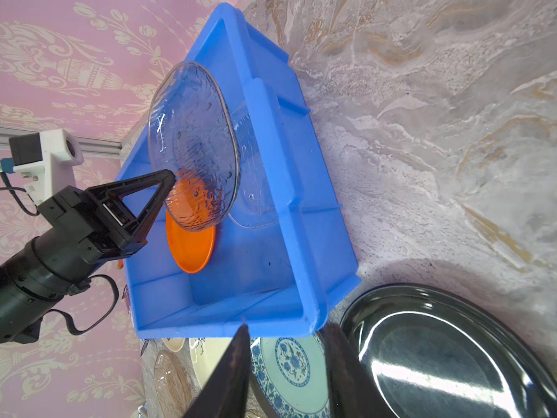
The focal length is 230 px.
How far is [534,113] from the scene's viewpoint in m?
0.140

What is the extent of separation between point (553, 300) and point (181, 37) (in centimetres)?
52.1

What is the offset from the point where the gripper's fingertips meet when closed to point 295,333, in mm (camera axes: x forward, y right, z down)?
(60, 9, 28)

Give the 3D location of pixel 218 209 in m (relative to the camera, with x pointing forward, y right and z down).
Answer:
(0.246, -0.062, 0.000)

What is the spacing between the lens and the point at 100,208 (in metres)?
0.243

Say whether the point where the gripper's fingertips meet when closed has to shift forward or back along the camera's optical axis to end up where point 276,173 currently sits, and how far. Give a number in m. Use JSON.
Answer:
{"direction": "forward", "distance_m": 0.062}

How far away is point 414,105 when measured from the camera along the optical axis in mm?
184

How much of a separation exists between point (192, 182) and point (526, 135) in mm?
285

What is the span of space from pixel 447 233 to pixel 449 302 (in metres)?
0.047

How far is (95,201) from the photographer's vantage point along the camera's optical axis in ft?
0.793

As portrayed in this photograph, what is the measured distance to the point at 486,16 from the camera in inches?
5.95

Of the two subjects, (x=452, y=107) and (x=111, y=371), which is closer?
(x=452, y=107)

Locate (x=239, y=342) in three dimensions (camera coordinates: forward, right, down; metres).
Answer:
(0.082, -0.013, 0.043)

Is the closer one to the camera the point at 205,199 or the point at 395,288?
the point at 395,288

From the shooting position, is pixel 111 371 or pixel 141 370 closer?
pixel 111 371

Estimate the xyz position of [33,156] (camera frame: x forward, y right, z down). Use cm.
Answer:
(23.8, -24.0, -4.8)

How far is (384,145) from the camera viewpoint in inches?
7.92

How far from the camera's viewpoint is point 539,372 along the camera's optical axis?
0.135 m

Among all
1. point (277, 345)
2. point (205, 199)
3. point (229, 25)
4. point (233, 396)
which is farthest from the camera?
point (277, 345)

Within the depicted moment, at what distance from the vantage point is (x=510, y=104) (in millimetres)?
147

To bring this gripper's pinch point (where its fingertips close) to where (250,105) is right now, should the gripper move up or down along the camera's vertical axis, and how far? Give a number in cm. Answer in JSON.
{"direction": "up", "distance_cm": 11.9}

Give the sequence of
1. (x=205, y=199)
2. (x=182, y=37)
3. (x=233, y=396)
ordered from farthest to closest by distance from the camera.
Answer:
(x=182, y=37)
(x=205, y=199)
(x=233, y=396)

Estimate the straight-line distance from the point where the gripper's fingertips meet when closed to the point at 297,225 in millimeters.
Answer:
70

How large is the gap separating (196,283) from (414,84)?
41.6 centimetres

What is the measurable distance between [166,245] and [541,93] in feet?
1.605

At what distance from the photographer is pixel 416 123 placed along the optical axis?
7.23 inches

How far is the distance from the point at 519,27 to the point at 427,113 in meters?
0.064
